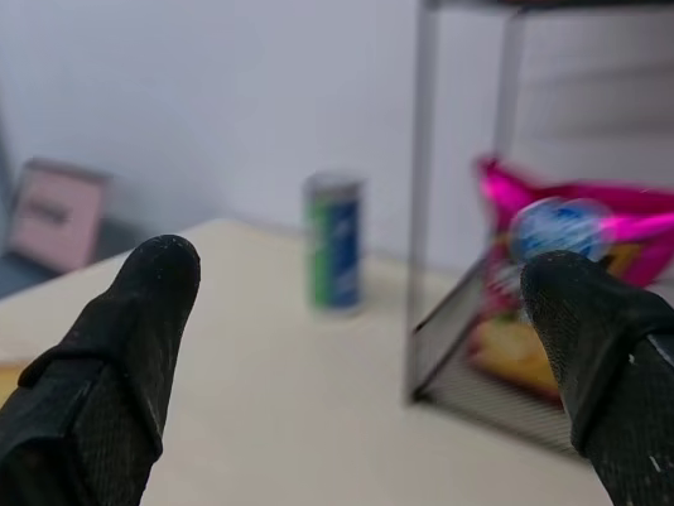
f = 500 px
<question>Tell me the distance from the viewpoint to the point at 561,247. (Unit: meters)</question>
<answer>Approx. 0.332 meters.</answer>
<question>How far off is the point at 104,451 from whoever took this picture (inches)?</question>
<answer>Approx. 2.5 inches.</answer>
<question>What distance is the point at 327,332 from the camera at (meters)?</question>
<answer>Approx. 0.508 meters.</answer>
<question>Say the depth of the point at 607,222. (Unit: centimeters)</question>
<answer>Approx. 32.0 centimeters.</answer>
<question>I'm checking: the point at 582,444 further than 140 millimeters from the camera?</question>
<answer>No.</answer>
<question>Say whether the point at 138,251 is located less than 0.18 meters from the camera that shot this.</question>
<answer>Yes.</answer>
